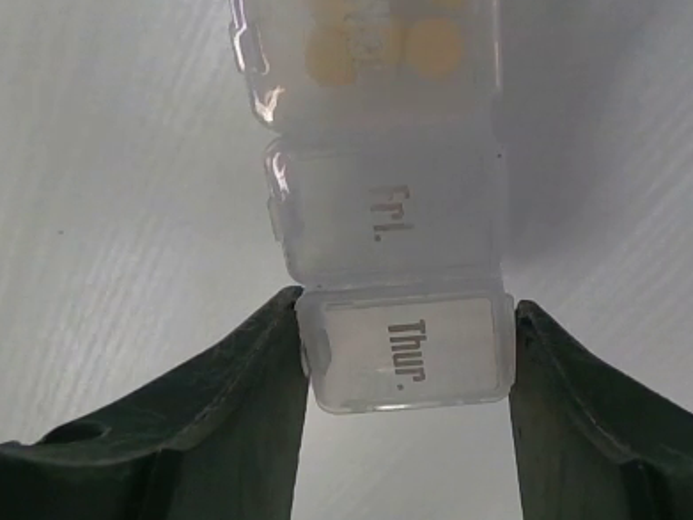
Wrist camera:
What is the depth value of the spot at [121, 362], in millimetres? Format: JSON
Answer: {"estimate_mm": 193}
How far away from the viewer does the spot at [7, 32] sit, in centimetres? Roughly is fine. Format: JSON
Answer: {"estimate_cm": 14}
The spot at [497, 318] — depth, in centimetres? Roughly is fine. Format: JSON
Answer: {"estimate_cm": 12}
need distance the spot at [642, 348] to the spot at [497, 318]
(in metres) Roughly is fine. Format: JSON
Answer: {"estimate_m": 0.07}
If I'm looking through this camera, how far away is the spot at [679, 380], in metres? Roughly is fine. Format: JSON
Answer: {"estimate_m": 0.17}
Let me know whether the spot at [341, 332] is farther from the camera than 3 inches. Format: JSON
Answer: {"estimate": true}
